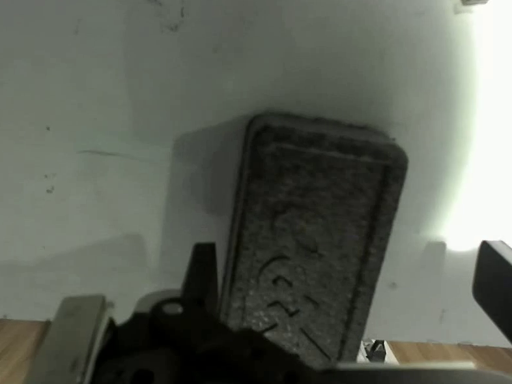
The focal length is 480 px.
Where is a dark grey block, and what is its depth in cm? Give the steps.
Location: (323, 167)
Endpoints: (232, 226), (383, 255)
Apparent size = √((383 - 232)² + (255 - 226)²) = 154 px
Actual size ≈ 5.3 cm
Depth = focal length · actual size / apparent size = 480 · 5.3 / 154 = 16.5 cm
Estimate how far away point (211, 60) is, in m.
0.167
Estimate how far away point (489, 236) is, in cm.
18.6
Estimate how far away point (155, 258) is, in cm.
18.6
